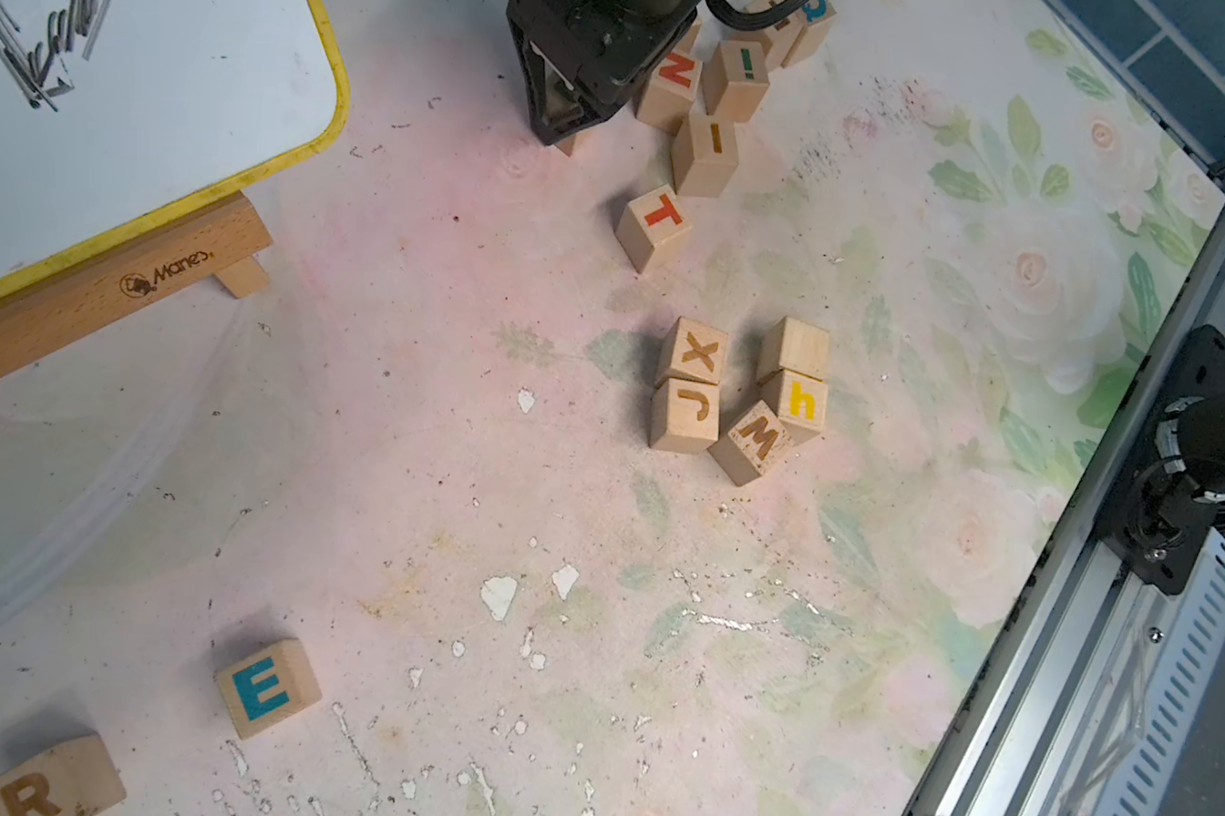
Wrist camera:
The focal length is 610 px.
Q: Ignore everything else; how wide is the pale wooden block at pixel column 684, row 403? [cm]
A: Approximately 3.5 centimeters.
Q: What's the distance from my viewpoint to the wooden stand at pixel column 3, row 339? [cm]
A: About 23.6 centimeters from the camera.
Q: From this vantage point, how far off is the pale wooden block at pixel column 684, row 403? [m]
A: 0.325 meters.
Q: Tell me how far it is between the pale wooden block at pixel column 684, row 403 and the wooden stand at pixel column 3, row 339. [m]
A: Estimated: 0.288 meters.
